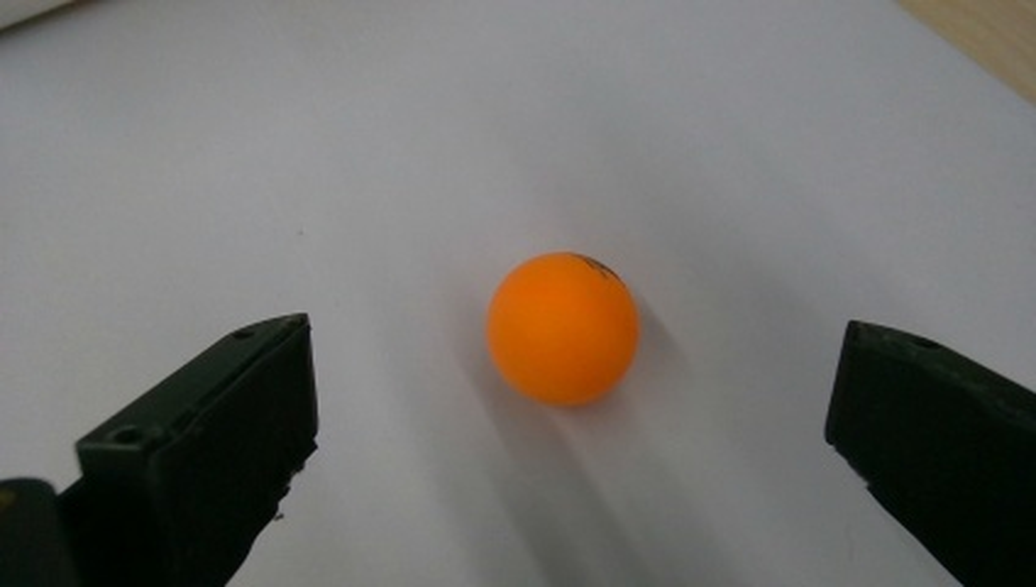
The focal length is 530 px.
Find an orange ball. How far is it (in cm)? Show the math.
Pixel: (563, 328)
Opposite edges: (561, 253), (561, 404)
Apparent size = 404 - 253 = 151 px
True size ≈ 3.8 cm
Depth = focal length · true size / apparent size = 530 · 3.8 / 151 = 13.3 cm
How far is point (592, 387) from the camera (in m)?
0.131
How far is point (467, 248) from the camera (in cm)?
17.5
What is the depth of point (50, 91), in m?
0.209
